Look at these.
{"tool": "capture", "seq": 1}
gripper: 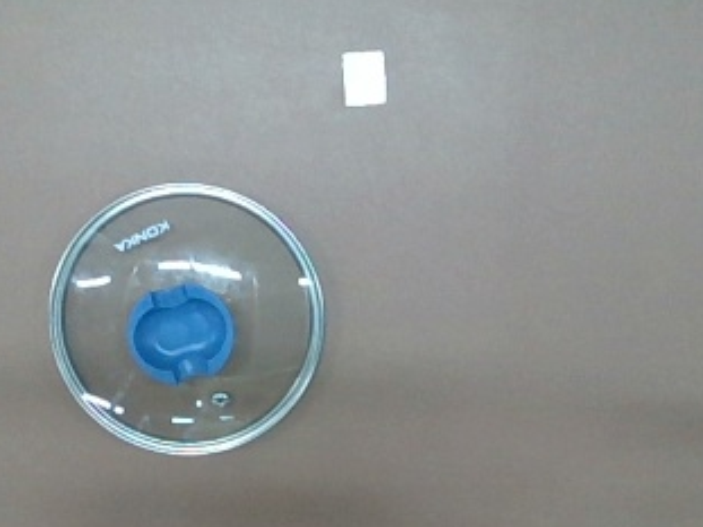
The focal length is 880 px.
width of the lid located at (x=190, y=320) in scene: 17 cm.
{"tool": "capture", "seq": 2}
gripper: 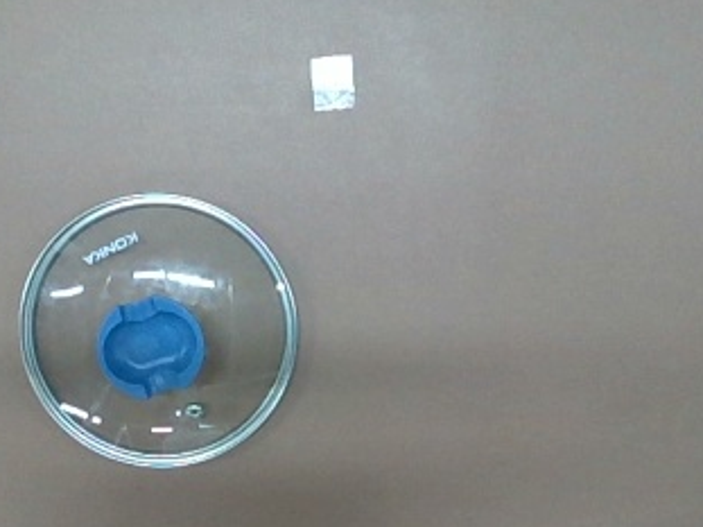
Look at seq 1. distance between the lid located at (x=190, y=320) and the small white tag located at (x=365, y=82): 18 cm.
